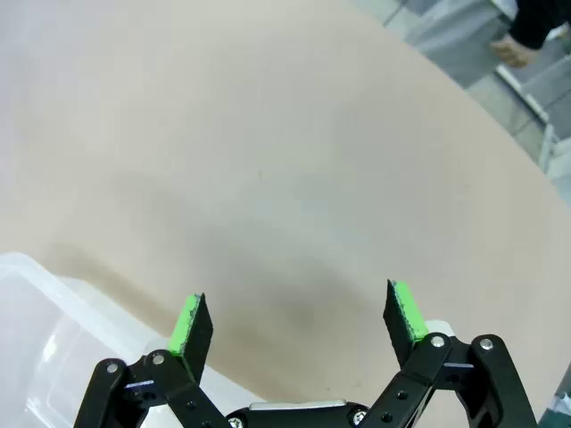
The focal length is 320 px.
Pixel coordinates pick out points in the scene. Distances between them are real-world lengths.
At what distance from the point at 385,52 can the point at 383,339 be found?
25.7 centimetres

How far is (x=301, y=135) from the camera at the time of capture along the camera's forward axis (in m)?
0.250

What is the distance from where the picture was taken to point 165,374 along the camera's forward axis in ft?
0.287

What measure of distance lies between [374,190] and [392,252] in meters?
0.052

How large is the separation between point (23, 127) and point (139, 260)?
0.177m

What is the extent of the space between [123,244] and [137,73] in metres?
0.145

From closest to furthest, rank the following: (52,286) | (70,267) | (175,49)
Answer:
(52,286) < (70,267) < (175,49)

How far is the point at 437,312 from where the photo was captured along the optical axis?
25.0 cm

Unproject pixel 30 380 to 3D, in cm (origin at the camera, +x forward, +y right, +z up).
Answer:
(19.9, -23.0, -14.4)

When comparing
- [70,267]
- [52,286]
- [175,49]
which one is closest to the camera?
[52,286]

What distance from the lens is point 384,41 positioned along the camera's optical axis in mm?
270

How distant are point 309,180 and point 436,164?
118mm

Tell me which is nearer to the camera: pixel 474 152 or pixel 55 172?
pixel 55 172

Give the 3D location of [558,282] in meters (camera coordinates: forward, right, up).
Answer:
(0.273, 0.313, -0.071)

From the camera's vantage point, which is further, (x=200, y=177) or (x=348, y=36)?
(x=348, y=36)

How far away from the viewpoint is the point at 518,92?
1243mm

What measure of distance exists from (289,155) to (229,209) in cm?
6.2

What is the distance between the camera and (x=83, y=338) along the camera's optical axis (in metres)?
0.212

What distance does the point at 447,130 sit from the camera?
0.268 meters

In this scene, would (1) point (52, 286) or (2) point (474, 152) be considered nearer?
(1) point (52, 286)

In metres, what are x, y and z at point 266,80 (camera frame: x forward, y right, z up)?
(0.251, -0.016, 0.116)

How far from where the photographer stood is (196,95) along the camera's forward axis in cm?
24.3

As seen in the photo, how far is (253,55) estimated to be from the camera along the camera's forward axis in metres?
0.252
